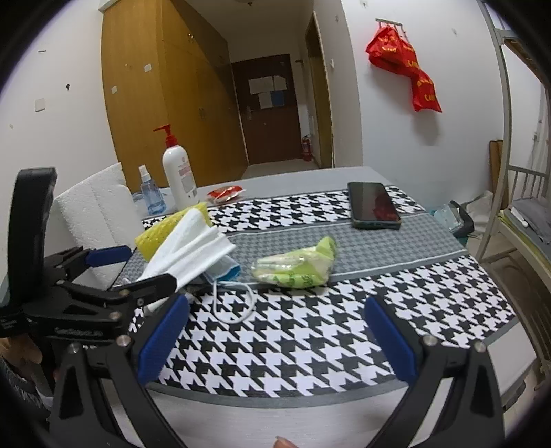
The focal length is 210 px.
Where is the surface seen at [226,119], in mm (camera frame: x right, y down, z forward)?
(-701, -1627, 2604)

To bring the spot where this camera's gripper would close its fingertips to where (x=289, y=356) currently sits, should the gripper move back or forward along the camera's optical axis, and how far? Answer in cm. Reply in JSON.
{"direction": "forward", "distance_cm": 2.2}

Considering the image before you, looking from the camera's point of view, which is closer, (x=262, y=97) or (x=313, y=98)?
(x=313, y=98)

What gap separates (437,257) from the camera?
20.8 centimetres

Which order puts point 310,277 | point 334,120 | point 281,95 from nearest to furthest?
1. point 310,277
2. point 334,120
3. point 281,95

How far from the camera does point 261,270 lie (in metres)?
0.21

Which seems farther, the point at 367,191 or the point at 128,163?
the point at 128,163

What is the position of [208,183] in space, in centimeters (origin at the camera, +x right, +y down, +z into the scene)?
(-65.5, -49.7, 194.7)

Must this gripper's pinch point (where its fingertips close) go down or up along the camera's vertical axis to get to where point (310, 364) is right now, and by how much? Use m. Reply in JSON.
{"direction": "down", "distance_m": 0.065}

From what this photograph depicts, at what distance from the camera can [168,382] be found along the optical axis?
0.13 m

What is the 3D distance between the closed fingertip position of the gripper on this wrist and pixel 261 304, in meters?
0.08

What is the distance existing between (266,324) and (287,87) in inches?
155.00

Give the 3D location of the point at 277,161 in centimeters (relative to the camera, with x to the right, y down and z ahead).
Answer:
(1.8, -137.4, 383.6)

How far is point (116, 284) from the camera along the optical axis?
0.25 m

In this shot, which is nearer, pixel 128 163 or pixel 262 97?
pixel 128 163

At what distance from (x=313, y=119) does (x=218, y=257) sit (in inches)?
122.75

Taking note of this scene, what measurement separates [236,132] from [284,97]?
1097 millimetres

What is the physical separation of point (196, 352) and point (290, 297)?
107 millimetres

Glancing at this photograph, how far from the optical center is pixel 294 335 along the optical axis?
0.550ft

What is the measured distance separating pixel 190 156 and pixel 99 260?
1.65 metres

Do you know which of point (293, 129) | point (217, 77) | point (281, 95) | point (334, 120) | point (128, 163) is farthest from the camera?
point (293, 129)

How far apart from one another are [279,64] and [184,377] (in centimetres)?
410.0

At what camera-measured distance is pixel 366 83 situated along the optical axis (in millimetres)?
945

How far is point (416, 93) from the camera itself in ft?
2.88

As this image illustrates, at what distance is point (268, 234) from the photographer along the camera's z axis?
0.31m

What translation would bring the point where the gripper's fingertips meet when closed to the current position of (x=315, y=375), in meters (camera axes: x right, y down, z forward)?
(0.029, 0.071, 0.004)

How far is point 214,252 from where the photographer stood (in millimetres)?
221
